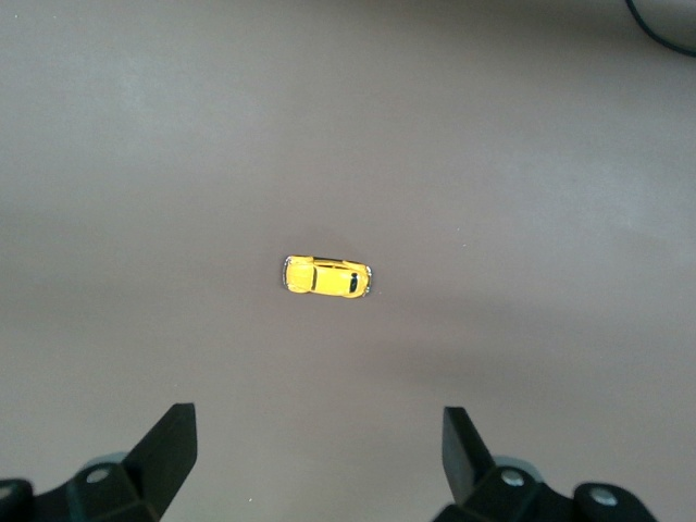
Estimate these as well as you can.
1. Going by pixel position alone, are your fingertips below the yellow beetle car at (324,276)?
Yes.
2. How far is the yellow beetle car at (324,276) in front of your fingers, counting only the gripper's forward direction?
14.4 inches in the pointing direction.
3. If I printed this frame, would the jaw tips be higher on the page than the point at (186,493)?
Yes.
